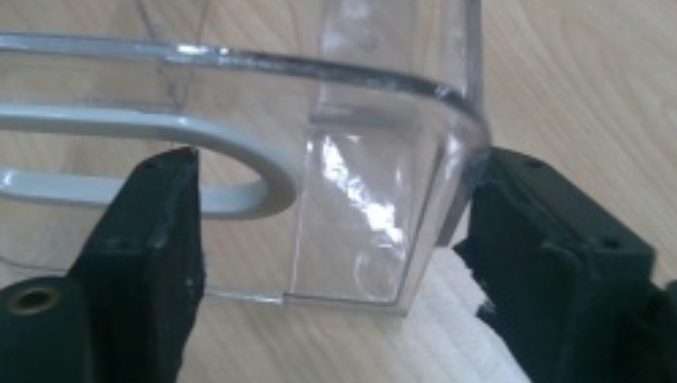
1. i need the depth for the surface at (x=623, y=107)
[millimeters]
239
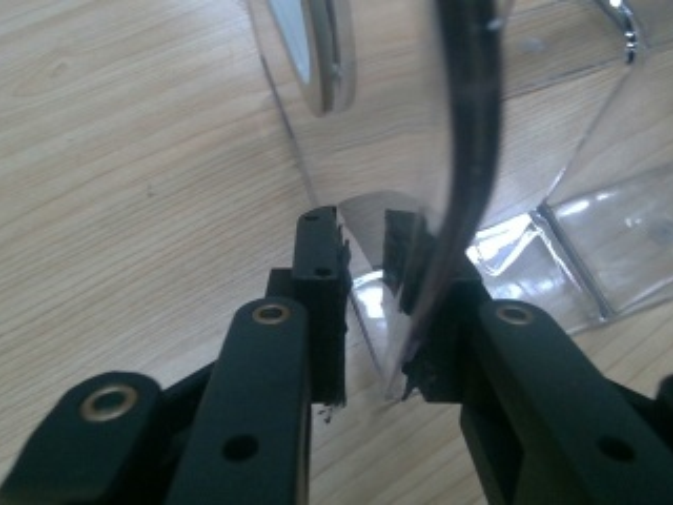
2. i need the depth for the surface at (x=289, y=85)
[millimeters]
203
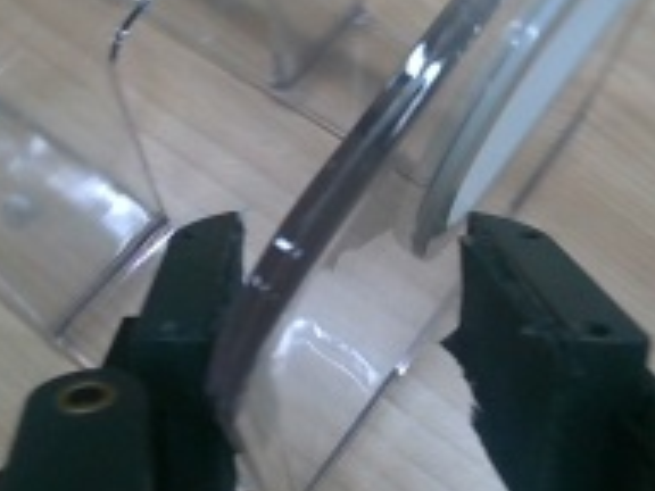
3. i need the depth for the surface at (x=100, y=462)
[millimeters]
60
